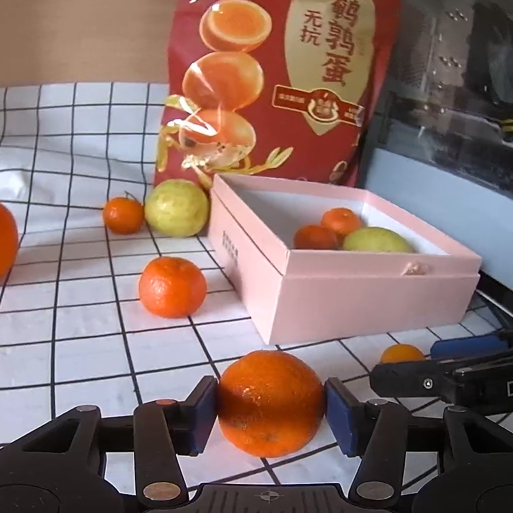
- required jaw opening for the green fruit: 2.6 in
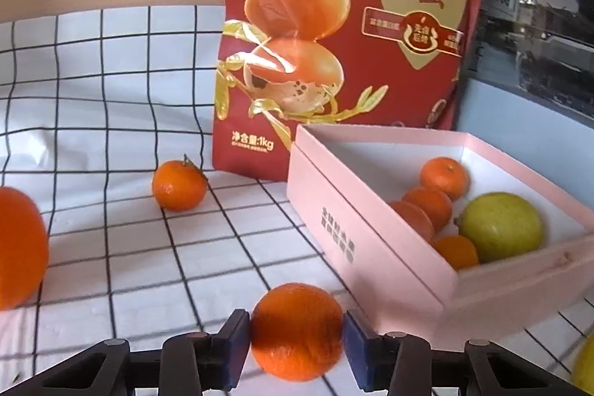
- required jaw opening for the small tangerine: 1.7 in
